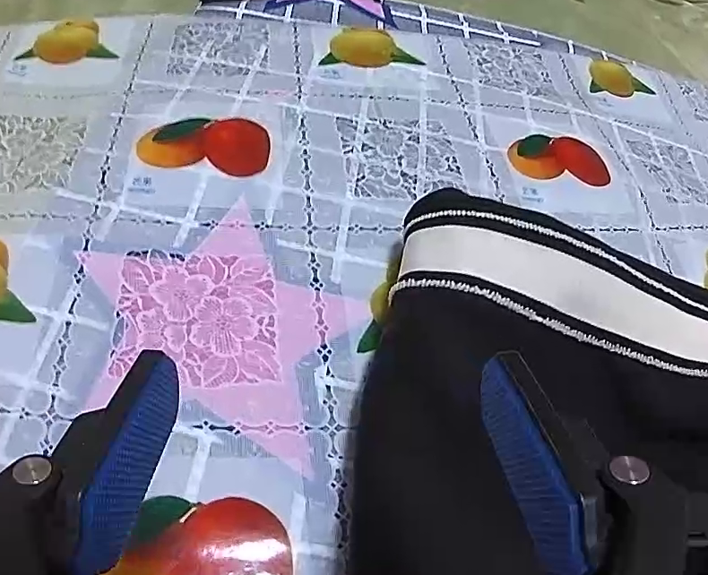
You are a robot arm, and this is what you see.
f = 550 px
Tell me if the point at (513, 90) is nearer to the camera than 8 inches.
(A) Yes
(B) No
B
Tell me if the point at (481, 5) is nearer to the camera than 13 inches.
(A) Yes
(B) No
B
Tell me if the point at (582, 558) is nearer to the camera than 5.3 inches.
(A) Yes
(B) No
A
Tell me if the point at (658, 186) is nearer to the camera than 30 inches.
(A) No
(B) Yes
B
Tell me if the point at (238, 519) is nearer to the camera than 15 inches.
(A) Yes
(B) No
A
